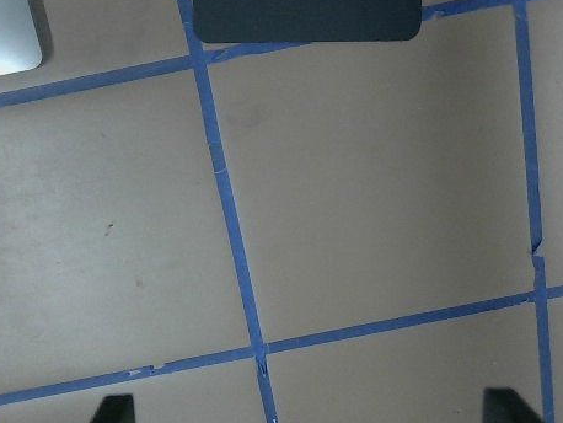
Q: Which is closer: the surface at (x=421, y=49), the surface at (x=425, y=331)?
A: surface at (x=421, y=49)
Q: Tell me how far into the scene the surface at (x=218, y=22) sits, measured from the camera. Use centimetres.
A: 40.7
Q: How much distance separates the camera from the surface at (x=304, y=219) (centimetres)?
A: 45.2
Q: How far away from the viewer does the surface at (x=516, y=186) sit (centimetres)?
A: 45.4
Q: What is the Euclidean distance between the surface at (x=421, y=49) and the surface at (x=134, y=5) (centimetres)?
A: 21.1
